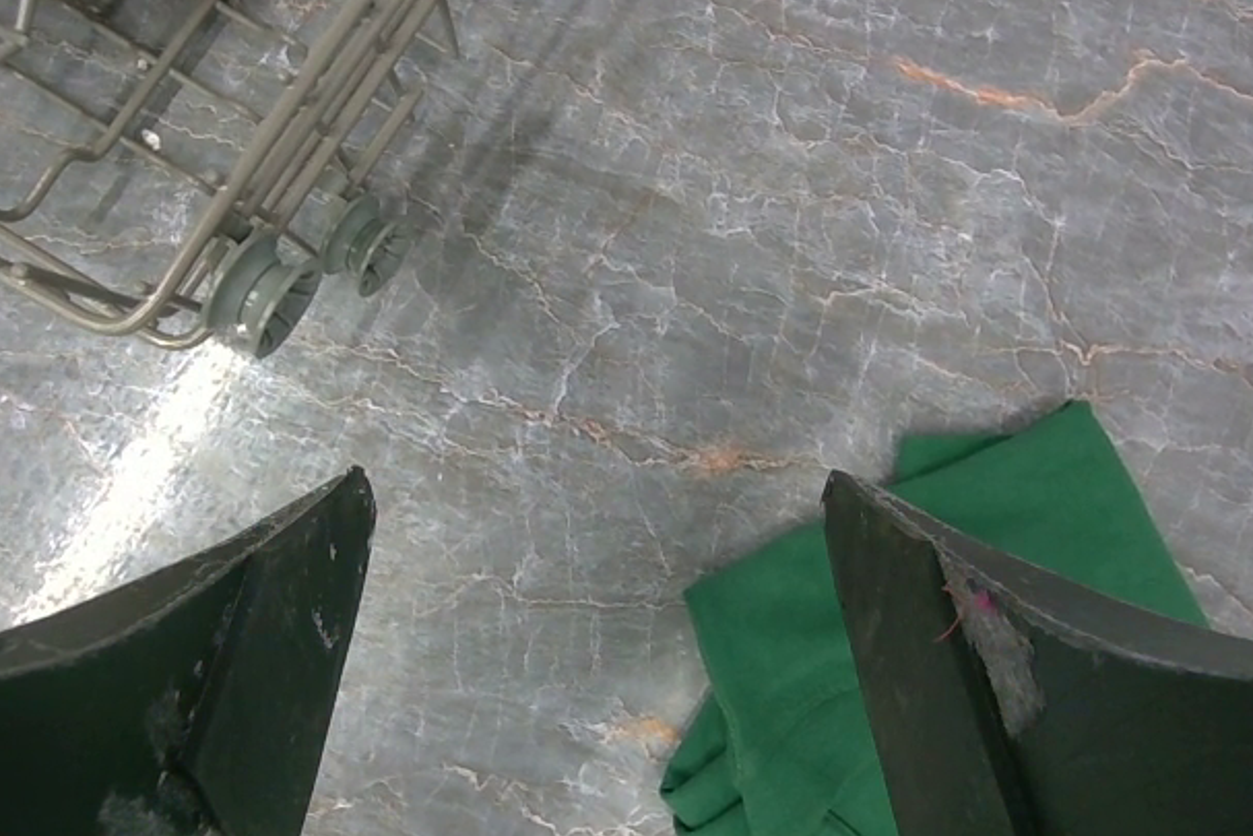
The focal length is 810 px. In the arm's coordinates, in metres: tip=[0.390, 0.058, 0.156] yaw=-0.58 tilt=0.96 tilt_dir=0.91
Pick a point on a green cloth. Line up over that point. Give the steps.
Green cloth: at (773, 789)
Where the gripper would land: (556, 483)
Error right in the image ≈ 0.067 m
Error up in the image ≈ -0.097 m
Image right, in the arm's axes = (cos(yaw), sin(yaw)) = (cos(-0.58), sin(-0.58)) = (0.836, -0.548)
Image up, in the arm's axes = (-sin(yaw), cos(yaw)) = (0.548, 0.836)
Move = error right * image right + error up * image up = 0.067 * (0.836, -0.548) + (-0.097) * (0.548, 0.836) = (0.003, -0.118) m
New position = tip + move = (0.390, 0.058) + (0.003, -0.118) = (0.393, -0.060) m
Length of the move = sqrt(0.003^2 + (-0.118)^2) = 0.118 m
Already lined up (within 0.02 m)? 0.118 >= 0.02, so no
